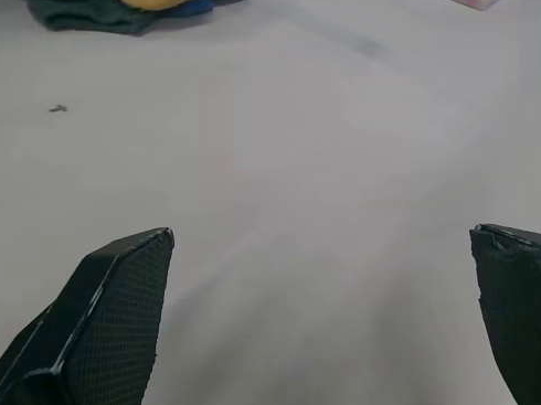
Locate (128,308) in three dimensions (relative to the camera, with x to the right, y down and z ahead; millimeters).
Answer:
(-25, 19, 76)

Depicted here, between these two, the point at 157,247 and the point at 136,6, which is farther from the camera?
the point at 136,6

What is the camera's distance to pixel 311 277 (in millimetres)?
172

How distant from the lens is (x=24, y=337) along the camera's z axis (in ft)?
0.202

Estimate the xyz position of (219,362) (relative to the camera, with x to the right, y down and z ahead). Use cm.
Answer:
(-1.6, 5.1, 13.9)

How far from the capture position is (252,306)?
159 mm

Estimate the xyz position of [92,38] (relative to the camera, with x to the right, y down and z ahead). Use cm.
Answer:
(-11.9, -11.0, 29.0)

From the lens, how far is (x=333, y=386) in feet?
0.459

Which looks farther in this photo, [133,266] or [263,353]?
[263,353]

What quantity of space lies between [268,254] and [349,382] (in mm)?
59

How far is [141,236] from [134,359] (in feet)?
0.085

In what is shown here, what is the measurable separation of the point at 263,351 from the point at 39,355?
9.7cm

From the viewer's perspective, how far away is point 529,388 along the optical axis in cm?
7.3

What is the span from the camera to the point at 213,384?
5.21 inches

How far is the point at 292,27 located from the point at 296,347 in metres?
0.276

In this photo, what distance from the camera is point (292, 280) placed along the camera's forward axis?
0.558 ft

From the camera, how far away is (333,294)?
6.57 inches

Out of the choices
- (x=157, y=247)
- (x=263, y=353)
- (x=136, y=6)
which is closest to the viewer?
(x=157, y=247)

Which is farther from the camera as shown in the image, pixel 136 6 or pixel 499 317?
pixel 136 6

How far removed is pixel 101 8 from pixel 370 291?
259 millimetres

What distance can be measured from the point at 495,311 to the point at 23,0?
1.187 ft

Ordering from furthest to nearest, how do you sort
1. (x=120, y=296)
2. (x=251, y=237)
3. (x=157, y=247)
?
1. (x=251, y=237)
2. (x=157, y=247)
3. (x=120, y=296)

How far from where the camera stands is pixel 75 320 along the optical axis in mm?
63
